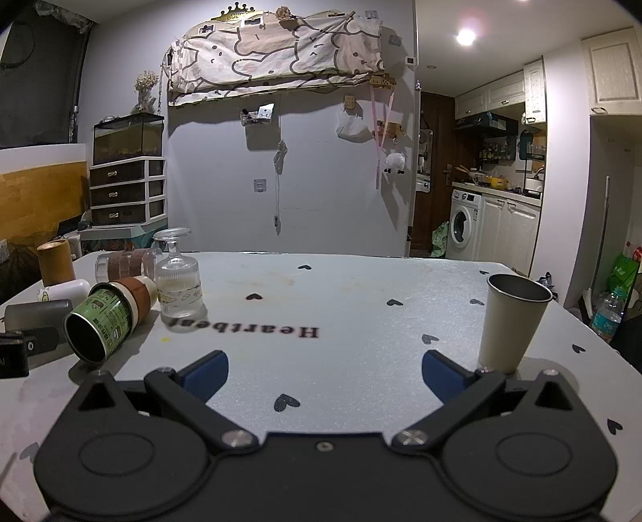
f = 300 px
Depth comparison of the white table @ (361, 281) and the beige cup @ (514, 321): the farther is the white table.
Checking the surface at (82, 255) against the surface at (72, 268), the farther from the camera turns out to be the surface at (82, 255).
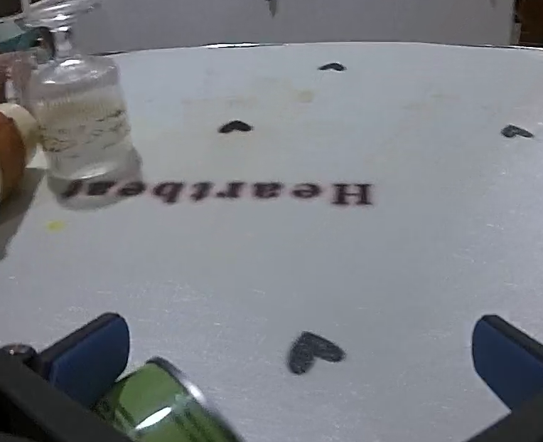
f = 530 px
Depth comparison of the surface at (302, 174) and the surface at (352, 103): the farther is the surface at (352, 103).
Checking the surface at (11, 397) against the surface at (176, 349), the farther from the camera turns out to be the surface at (176, 349).
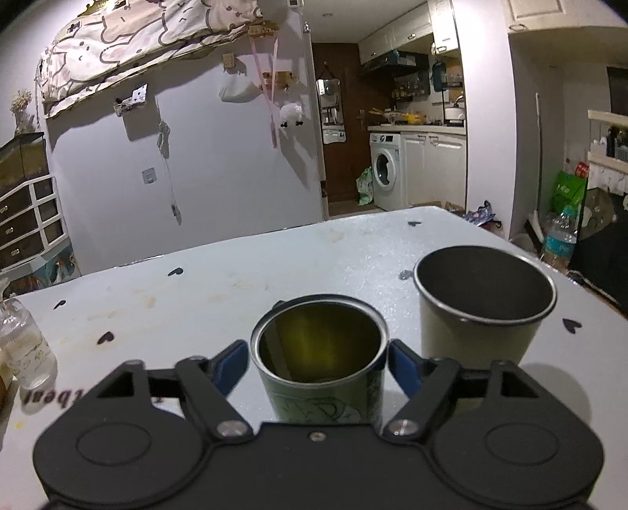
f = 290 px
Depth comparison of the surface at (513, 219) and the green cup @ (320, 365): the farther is the surface at (513, 219).
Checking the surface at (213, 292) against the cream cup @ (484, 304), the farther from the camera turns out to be the surface at (213, 292).
